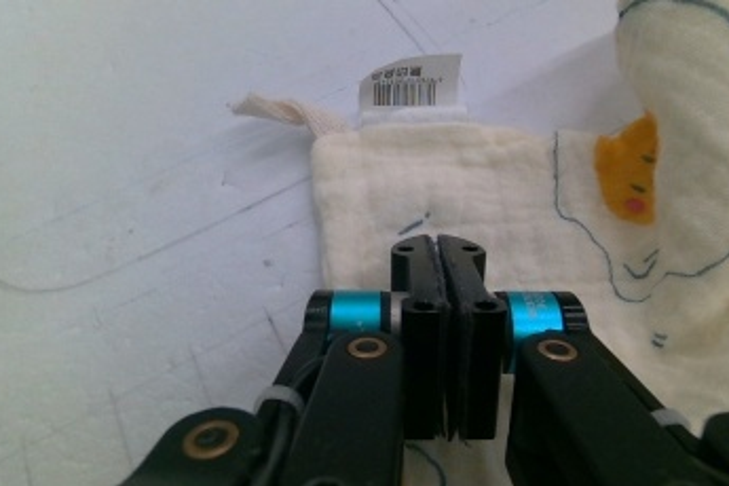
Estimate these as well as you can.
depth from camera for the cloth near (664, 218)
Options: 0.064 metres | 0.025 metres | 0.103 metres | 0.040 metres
0.103 metres

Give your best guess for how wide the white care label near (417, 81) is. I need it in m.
0.013 metres

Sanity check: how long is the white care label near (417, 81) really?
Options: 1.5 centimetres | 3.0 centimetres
3.0 centimetres

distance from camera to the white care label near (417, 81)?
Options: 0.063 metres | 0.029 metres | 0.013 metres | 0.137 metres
0.137 metres

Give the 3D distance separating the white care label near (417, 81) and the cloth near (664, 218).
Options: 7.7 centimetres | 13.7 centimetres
7.7 centimetres

